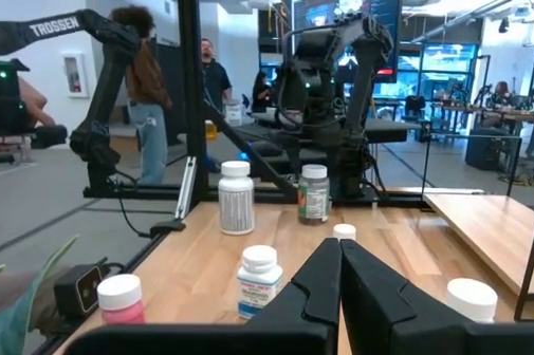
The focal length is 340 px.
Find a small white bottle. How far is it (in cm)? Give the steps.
Location: (259, 274)
Edges: (238, 282), (280, 282)
Apparent size = 280 - 238 = 42 px
Actual size: about 4.8 cm
Distance from the camera = focal length * actual size / apparent size = 340 * 4.8 / 42 = 38.9 cm
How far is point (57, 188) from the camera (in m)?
3.433
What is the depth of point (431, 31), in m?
4.696
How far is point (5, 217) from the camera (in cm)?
272.9
